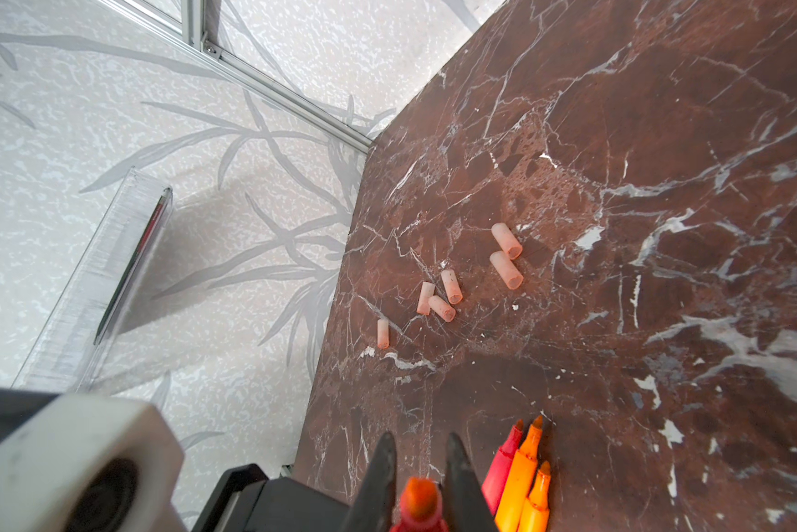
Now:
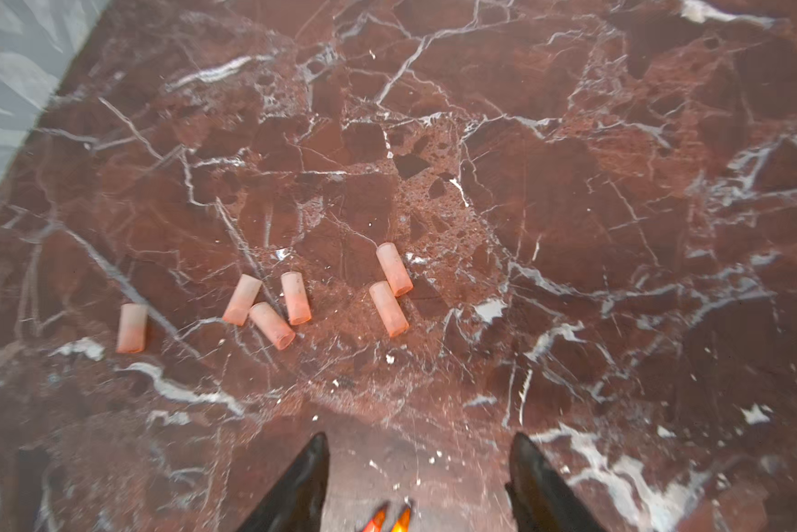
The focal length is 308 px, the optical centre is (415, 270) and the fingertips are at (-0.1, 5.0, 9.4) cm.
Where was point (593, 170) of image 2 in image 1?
[676, 61]
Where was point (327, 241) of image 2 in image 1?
[466, 243]
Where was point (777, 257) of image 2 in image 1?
out of view
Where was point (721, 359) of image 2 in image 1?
out of view
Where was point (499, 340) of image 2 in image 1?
[602, 260]
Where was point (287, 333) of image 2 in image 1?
[448, 309]
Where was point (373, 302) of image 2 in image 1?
[495, 269]
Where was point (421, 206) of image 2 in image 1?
[521, 188]
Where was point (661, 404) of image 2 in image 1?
out of view
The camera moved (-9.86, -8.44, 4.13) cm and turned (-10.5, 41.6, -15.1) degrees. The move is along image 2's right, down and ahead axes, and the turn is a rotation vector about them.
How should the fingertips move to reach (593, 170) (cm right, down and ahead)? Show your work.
In image 1: (676, 61)
Lens distortion: small
Without the rotation = (676, 61) rotated by (10.5, -41.6, 15.1) degrees = (460, 85)
Parallax in x = 460 - 593 = -133 px
Pixels from centre = 460 - 415 = 45 px
Depth = (focal length * move right - pixels from centre * move ahead) / parallax = (308 * (-9.86) - 45 * 4.13) / (-133) = (-3036.88 - 185.85) / (-133) = -3222.73 / (-133) = 24.2 cm
Right of the camera ≈ 14.0 cm
Down from the camera ≈ -7.4 cm
Offset = (right, down, depth) - fingertips = (14.0, -7.4, 24.2) - (-0.1, 5.0, 9.4) = (14.1, -12.4, 14.8) cm
Between the fingers? no
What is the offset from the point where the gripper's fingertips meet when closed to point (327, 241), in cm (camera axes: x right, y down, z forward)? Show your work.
In image 1: (466, 243)
Lens distortion: small
Without the rotation = (466, 243) rotated by (10.5, -41.6, 15.1) degrees = (237, 156)
Parallax in x = 237 - 327 = -90 px
Pixels from centre = 237 - 415 = -178 px
Depth = (focal length * move right - pixels from centre * move ahead) / parallax = (308 * (-9.86) - (-178) * 4.13) / (-90) = (-3036.88 - (-735.14)) / (-90) = -2301.74 / (-90) = 25.6 cm
Right of the camera = (x - centre x) * depth / focal length = (327 - 415) * 25.6 / 308 = -7.3 cm
Down from the camera = (y - centre y) * depth / focal length = (241 - 270) * 25.6 / 308 = -2.4 cm
Offset = (right, down, depth) - fingertips = (-7.3, -2.4, 25.6) - (-0.1, 5.0, 9.4) = (-7.2, -7.4, 16.2) cm
Between the fingers? no
